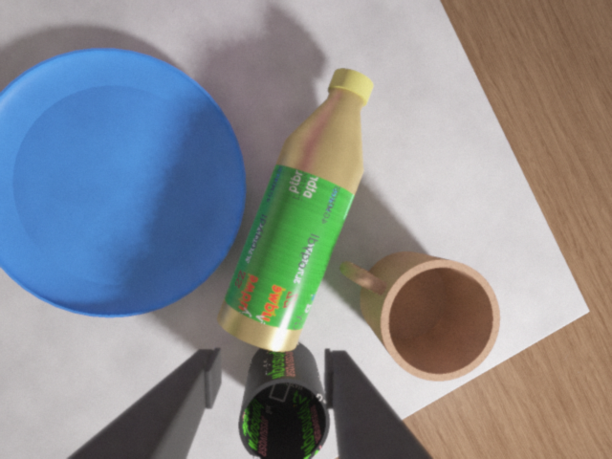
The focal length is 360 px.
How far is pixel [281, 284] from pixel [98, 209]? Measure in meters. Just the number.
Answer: 0.156
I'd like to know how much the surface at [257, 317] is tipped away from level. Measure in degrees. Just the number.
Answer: 8
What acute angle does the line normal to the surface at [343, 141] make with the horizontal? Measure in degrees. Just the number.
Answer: 61
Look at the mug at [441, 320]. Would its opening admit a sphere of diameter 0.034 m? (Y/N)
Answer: Y
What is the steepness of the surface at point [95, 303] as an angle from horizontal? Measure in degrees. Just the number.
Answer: 29
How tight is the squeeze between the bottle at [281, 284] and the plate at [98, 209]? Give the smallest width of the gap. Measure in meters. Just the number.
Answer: 0.011
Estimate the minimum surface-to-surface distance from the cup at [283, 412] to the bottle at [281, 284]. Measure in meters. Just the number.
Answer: 0.007
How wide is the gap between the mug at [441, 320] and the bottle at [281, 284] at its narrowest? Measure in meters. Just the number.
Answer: 0.009
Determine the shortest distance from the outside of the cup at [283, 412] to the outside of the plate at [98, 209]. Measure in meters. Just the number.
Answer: 0.069
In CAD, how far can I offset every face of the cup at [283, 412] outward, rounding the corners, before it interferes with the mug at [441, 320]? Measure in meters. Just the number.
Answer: 0.049
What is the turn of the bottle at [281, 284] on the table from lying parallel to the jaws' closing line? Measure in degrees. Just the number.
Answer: 69
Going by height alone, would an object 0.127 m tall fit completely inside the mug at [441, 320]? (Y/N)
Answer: N
